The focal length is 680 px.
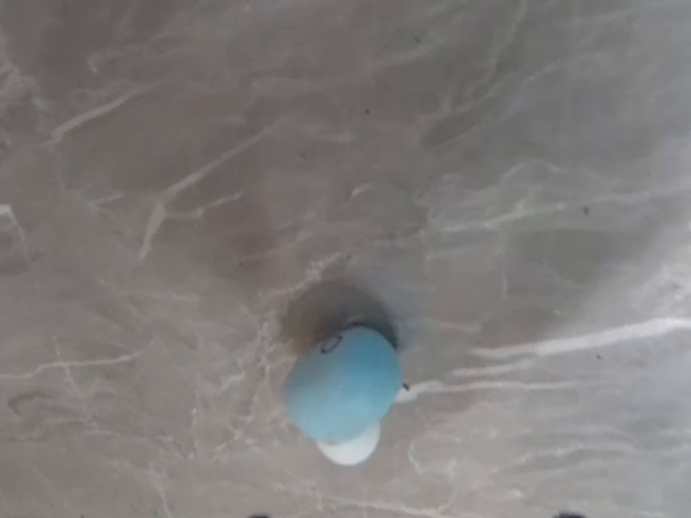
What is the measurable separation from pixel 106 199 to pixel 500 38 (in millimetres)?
77

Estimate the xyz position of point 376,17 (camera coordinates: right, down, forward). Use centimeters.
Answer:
(0.4, -3.1, 9.1)

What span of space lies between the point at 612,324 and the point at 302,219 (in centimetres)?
5.2

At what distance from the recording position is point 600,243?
9.8cm

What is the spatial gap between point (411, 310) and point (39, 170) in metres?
0.07

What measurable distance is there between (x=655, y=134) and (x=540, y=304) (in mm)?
33

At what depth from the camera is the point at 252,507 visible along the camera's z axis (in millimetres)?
166

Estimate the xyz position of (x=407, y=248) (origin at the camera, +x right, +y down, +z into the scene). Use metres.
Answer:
(0.011, -0.002, 0.111)

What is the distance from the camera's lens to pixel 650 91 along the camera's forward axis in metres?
0.08

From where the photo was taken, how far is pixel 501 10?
0.08m

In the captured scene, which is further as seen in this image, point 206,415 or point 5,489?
point 5,489

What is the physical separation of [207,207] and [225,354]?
1.26 inches

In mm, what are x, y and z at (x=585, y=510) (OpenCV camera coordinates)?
(46, 43, 131)

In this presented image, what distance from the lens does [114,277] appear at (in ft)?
0.45

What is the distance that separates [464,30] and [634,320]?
0.05 meters

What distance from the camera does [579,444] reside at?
0.401ft

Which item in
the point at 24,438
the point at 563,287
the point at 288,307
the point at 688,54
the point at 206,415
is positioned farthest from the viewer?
the point at 24,438

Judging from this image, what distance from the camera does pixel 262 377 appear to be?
0.459ft

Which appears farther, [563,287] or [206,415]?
[206,415]

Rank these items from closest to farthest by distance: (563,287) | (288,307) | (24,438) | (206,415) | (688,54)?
1. (688,54)
2. (563,287)
3. (288,307)
4. (206,415)
5. (24,438)

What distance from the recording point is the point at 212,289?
0.13 metres

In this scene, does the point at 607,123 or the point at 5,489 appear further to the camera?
the point at 5,489

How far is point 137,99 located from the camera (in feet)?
0.37
